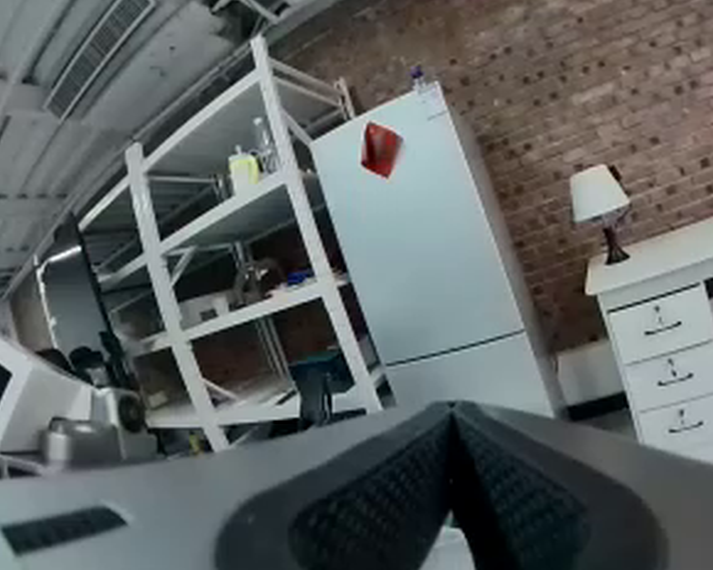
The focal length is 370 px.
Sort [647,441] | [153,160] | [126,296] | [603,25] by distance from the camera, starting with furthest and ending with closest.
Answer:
[126,296] → [153,160] → [603,25] → [647,441]

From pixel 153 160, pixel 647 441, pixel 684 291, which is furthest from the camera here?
pixel 153 160

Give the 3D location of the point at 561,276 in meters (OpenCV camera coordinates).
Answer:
(0.935, -0.017, 1.544)

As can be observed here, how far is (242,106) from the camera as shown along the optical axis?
153.2 centimetres

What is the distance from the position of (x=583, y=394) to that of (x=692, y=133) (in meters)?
1.34

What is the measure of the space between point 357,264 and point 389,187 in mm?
293

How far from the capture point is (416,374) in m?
1.30

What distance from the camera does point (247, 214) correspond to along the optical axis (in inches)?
65.66

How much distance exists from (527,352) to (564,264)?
0.67 meters

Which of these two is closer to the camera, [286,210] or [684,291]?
[684,291]

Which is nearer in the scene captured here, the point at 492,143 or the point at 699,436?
the point at 699,436

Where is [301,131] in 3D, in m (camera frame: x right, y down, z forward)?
(-0.239, -0.602, 1.430)

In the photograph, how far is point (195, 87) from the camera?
2.30 meters

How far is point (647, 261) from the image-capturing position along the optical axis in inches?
39.30

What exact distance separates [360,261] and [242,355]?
156.6 centimetres

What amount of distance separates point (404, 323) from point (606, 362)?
1.02m

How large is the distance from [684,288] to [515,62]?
127.6 cm

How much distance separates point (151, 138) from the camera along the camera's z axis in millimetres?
2779

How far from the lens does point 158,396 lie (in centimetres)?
275.9

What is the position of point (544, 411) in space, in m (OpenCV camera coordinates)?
(0.589, 0.435, 1.104)

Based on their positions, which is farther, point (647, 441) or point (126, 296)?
point (126, 296)

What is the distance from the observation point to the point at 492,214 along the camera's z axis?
1.24 meters

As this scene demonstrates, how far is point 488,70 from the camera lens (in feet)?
4.97
